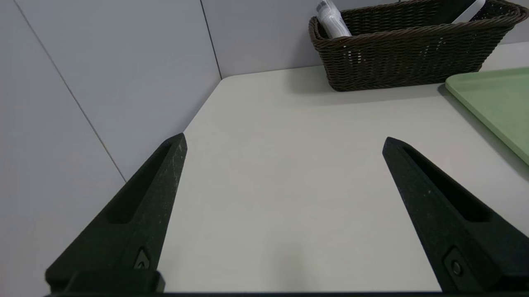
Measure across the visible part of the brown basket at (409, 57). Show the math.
True size: about 26.9 cm
Edges: (313, 45), (496, 45)
Apparent size = 496 - 313 = 183 px
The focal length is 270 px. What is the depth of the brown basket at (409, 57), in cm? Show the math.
Distance from the camera = focal length * true size / apparent size = 270 * 26.9 / 183 = 39.7 cm
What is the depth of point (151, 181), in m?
0.092
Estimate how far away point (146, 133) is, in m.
0.377
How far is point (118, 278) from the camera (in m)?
0.058
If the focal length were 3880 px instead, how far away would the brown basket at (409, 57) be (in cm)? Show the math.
Distance from the camera = focal length * true size / apparent size = 3880 * 26.9 / 183 = 570.3 cm
